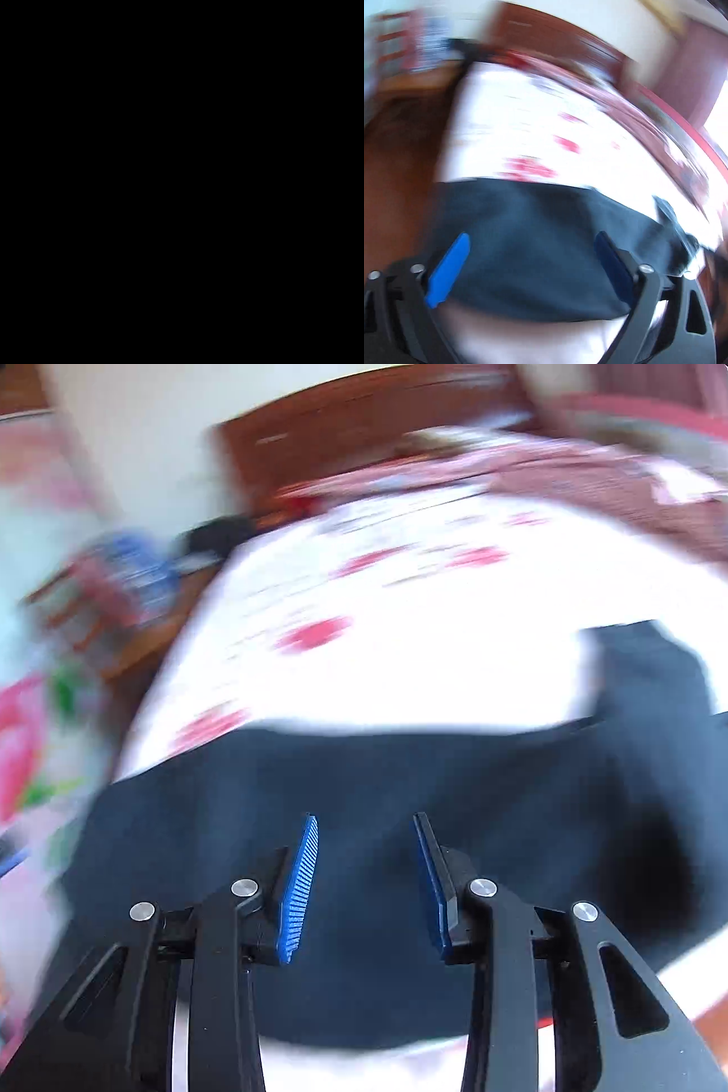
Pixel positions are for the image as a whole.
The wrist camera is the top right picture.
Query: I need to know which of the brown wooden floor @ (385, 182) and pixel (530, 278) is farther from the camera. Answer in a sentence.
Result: Ranking the brown wooden floor @ (385, 182) and pixel (530, 278) by depth, the farther comes out as the brown wooden floor @ (385, 182).
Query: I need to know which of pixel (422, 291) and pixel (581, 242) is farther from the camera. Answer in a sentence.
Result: Ranking pixel (422, 291) and pixel (581, 242) by depth, the farther comes out as pixel (581, 242).
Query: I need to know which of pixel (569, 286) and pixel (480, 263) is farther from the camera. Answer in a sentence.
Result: Ranking pixel (569, 286) and pixel (480, 263) by depth, the farther comes out as pixel (569, 286).
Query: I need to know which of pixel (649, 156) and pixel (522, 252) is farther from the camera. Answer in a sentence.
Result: Ranking pixel (649, 156) and pixel (522, 252) by depth, the farther comes out as pixel (649, 156).
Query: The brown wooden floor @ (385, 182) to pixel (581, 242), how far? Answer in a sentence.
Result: The estimated distance from pixel (581, 242) to the brown wooden floor @ (385, 182) is 1023 millimeters.
